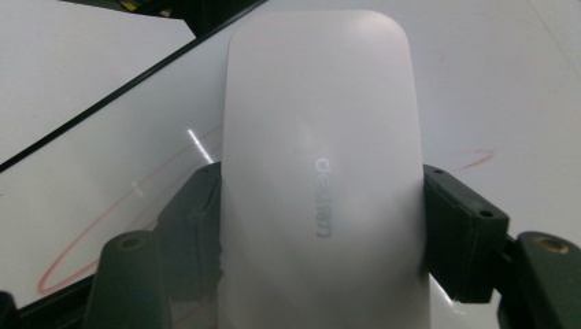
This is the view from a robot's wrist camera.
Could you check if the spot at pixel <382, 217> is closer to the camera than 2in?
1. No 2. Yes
1
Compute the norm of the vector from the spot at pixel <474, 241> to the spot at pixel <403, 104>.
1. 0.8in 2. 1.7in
2
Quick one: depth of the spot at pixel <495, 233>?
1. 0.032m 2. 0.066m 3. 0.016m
2
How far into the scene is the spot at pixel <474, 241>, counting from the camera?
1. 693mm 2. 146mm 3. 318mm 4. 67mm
4
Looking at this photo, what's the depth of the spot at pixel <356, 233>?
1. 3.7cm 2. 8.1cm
2
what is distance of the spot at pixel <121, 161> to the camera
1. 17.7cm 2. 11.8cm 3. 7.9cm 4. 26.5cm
2
